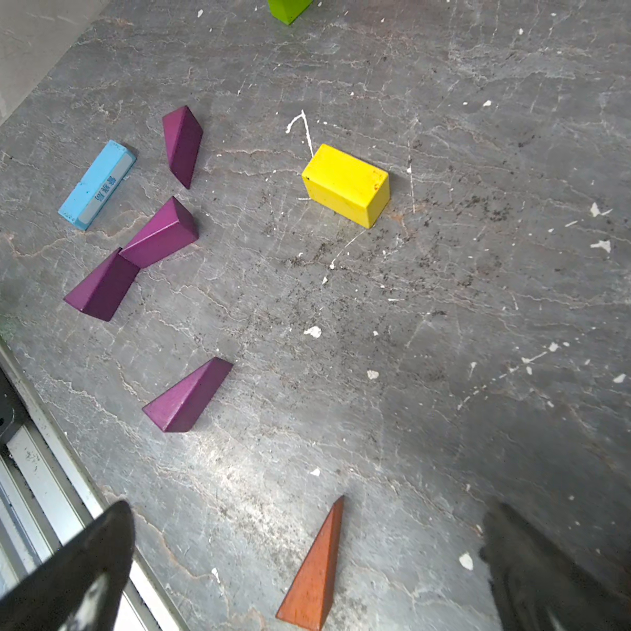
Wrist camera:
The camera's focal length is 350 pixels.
| finger-to-orange-brown wedge at (x=315, y=568) gap | 13 centimetres. |
